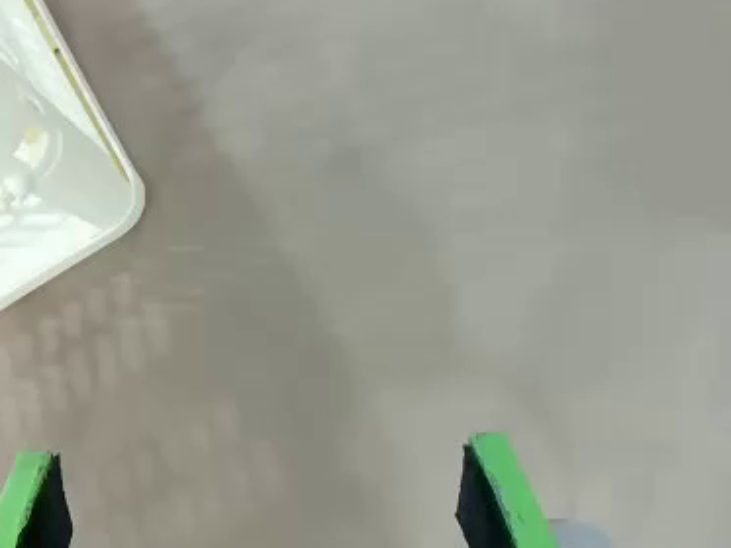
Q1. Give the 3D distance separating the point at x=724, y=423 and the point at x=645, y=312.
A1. 56 mm

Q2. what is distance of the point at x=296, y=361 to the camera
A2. 247 mm

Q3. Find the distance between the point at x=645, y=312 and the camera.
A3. 252 mm

